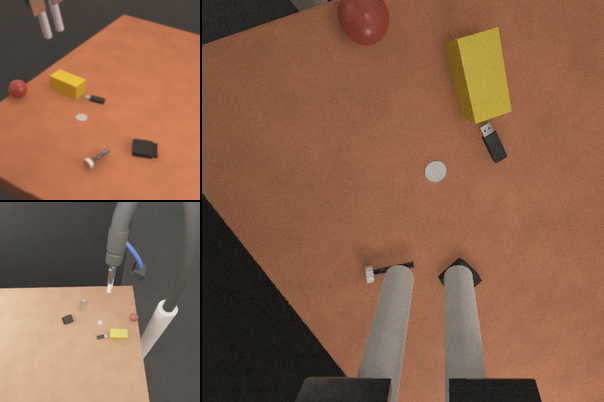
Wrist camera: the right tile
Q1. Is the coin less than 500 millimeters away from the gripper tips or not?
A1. Yes.

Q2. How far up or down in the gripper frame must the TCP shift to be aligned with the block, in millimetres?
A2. up by 75

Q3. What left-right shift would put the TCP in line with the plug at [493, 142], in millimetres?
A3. right by 59

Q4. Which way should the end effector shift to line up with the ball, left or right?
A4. left

